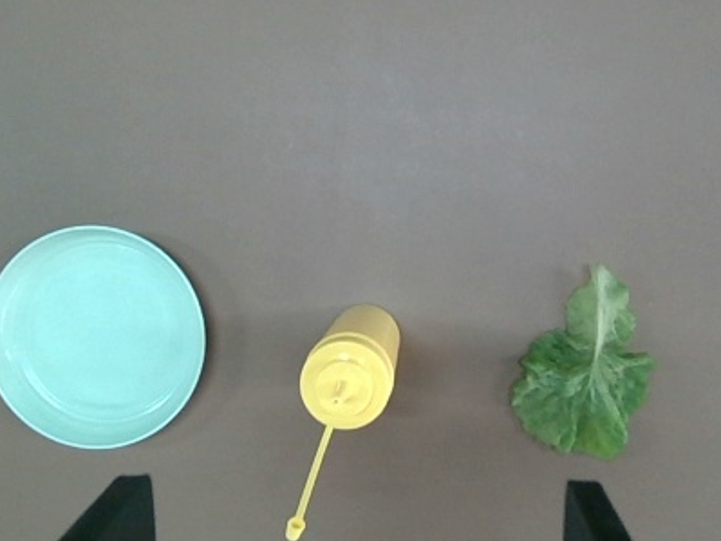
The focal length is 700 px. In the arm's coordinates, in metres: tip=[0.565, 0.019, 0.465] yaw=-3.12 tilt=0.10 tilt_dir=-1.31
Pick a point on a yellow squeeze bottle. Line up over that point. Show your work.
Yellow squeeze bottle: at (349, 368)
Where the gripper would land: (409, 300)
Offset right in the picture ≈ -0.037 m
Offset up in the picture ≈ -0.027 m
Picture right, in the arm's axes = (cos(yaw), sin(yaw)) = (cos(-3.12), sin(-3.12)) = (-1.000, -0.022)
Picture up, in the arm's axes = (-sin(yaw), cos(yaw)) = (0.022, -1.000)
Move = offset right · picture right + offset up · picture up = -0.037 · (-1.000, -0.022) + (-0.027) · (0.022, -1.000) = (0.036, 0.028) m
New position = tip + move = (0.565, 0.019) + (0.036, 0.028) = (0.601, 0.047) m
Distance to move = √(0.036² + 0.028²) = 0.046 m
Already lined up (within 0.02 m)? 0.046 ≥ 0.02, so no
